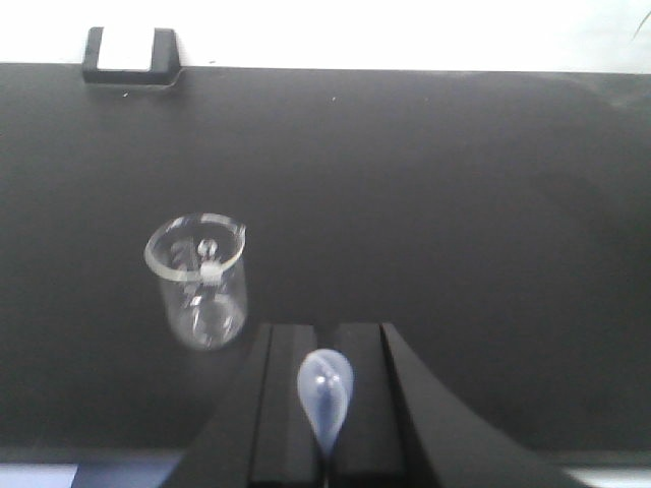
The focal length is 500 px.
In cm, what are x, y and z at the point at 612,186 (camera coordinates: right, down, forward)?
(36.0, -5.1, 63.5)

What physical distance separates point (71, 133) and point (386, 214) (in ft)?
1.513

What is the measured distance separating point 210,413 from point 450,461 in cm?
34.8

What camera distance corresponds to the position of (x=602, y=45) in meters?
0.885

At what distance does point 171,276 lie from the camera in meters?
0.380

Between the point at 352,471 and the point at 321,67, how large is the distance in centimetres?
88.7

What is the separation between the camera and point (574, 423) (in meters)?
0.384

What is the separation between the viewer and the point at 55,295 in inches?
18.72

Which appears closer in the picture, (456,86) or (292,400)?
(292,400)

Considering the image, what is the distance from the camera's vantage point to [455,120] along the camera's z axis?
764mm

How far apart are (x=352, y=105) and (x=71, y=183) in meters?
0.420

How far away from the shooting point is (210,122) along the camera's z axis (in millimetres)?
748

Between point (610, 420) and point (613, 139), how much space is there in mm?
480

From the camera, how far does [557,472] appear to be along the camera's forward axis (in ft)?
0.219

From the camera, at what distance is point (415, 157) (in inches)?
26.82

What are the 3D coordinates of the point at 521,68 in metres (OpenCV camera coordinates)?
(0.351, -0.286, 0.908)

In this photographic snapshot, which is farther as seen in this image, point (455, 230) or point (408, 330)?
point (455, 230)

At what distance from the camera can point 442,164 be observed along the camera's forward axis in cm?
66.9

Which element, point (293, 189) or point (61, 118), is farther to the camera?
point (61, 118)

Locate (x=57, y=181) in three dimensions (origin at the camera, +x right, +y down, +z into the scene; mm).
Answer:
(-327, -57, 621)

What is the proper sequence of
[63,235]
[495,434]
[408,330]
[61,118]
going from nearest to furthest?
1. [495,434]
2. [408,330]
3. [63,235]
4. [61,118]

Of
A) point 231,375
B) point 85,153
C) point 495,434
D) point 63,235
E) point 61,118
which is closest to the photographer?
point 495,434

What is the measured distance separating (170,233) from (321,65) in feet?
1.929
